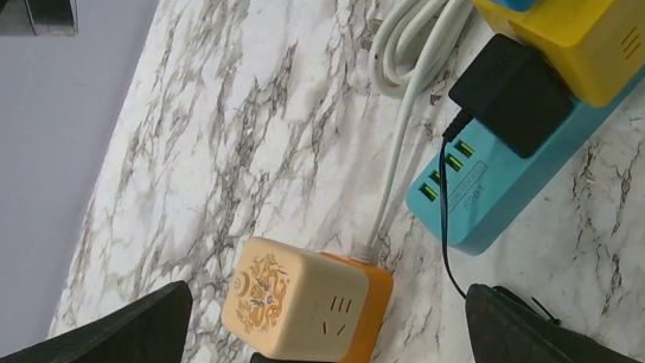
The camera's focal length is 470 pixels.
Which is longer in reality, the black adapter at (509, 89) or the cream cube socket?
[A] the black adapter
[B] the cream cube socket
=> [B]
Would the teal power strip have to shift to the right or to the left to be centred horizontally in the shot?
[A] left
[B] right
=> [A]
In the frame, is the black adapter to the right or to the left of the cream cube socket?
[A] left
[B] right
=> [B]
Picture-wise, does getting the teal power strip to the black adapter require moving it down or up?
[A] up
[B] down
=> [A]
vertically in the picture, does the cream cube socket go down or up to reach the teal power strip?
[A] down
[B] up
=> [B]
